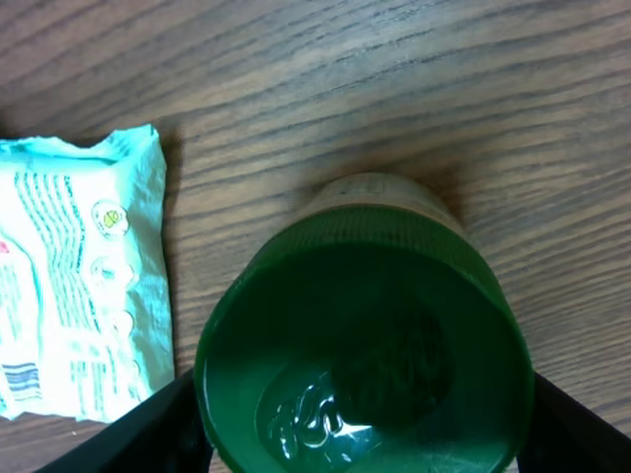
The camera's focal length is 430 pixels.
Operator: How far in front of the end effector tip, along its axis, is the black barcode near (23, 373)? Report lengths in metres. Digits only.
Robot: 0.052
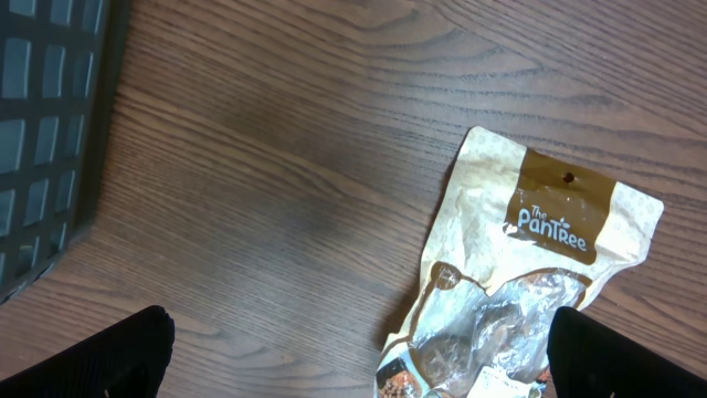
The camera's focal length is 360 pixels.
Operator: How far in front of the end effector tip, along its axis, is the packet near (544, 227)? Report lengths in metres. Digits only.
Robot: 0.144
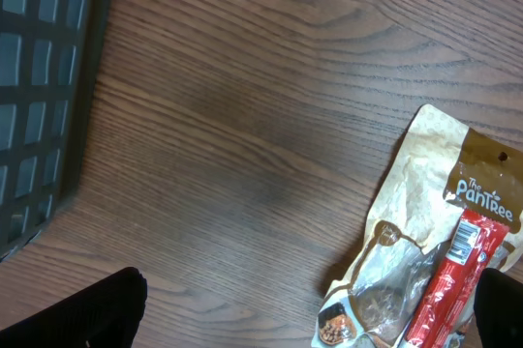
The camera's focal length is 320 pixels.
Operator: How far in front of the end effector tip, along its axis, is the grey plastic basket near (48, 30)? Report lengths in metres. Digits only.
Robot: 0.128
